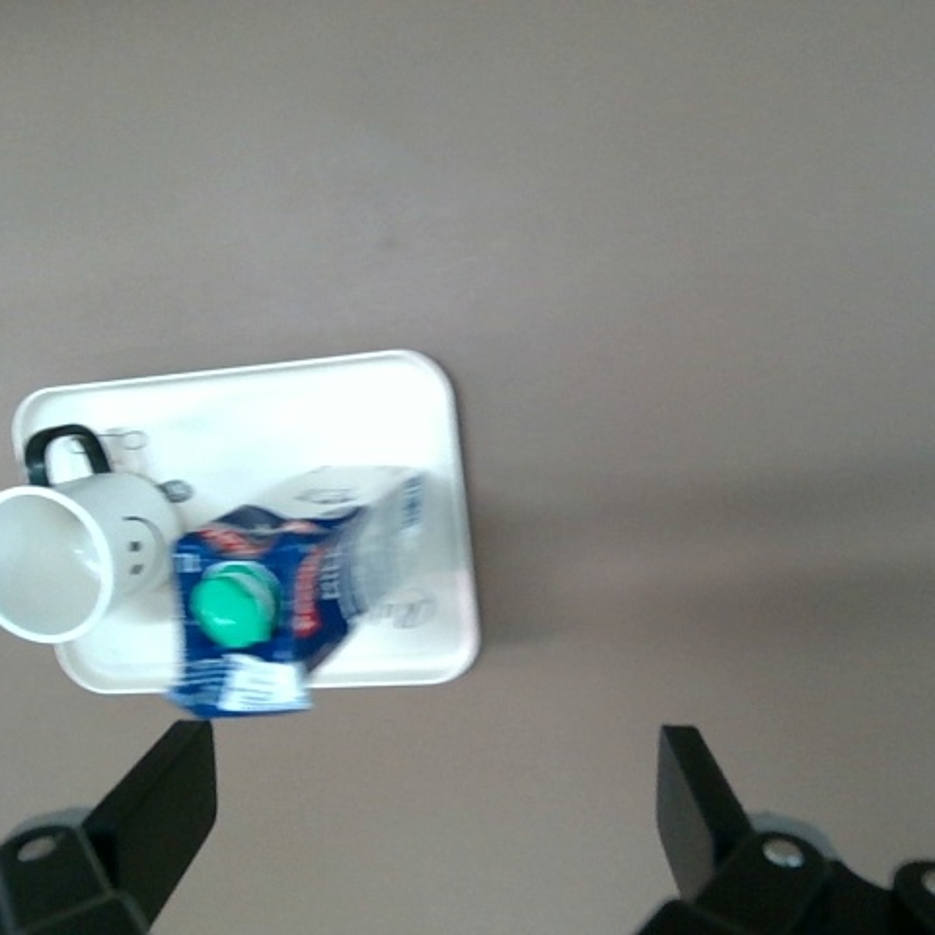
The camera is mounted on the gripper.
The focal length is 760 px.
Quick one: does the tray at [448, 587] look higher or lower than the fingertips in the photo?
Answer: higher
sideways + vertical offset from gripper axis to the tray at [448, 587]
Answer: 0.6 in to the left and 2.2 in down
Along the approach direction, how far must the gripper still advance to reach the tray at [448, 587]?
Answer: 12.9 in
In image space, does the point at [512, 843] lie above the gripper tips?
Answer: no
